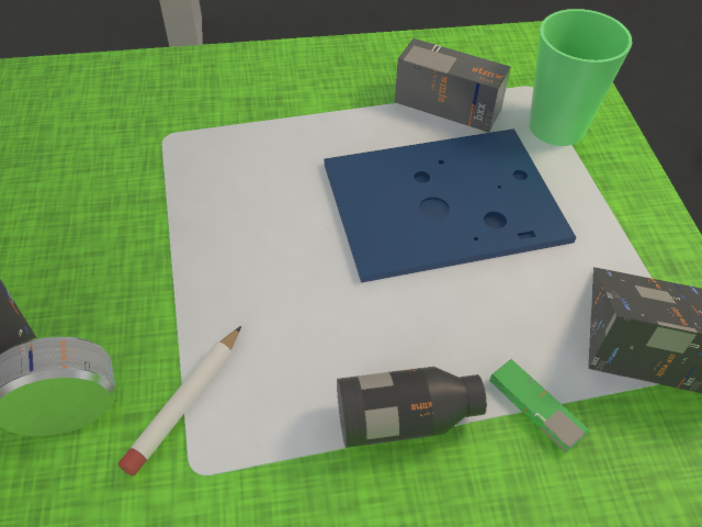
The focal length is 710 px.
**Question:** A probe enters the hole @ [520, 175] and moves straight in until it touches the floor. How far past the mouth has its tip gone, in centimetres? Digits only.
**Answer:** 0.5

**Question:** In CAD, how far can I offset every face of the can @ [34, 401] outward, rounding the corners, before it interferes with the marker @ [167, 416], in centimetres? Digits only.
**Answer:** 3.1

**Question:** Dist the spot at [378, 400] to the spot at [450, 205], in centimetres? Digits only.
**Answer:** 24.1

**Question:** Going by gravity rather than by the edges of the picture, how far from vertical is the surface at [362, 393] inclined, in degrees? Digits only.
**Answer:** 88

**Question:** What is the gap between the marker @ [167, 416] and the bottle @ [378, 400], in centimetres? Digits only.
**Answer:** 9.4

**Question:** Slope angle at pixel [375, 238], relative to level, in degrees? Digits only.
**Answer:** 0

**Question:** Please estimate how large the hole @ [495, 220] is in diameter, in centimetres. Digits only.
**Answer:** 2.1

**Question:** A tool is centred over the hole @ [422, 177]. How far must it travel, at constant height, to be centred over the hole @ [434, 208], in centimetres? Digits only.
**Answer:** 4.2

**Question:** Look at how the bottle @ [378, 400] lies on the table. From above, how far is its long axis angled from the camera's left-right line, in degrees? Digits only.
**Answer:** 9

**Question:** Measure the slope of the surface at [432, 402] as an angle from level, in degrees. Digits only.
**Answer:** 29

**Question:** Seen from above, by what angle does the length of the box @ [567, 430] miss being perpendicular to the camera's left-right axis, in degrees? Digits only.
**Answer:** 40

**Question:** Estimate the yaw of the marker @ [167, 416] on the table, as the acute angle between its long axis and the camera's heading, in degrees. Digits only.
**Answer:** 29

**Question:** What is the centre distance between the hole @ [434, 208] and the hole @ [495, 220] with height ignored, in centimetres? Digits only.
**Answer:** 5.8

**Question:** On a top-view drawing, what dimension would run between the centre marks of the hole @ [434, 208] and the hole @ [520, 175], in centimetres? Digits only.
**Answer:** 9.9

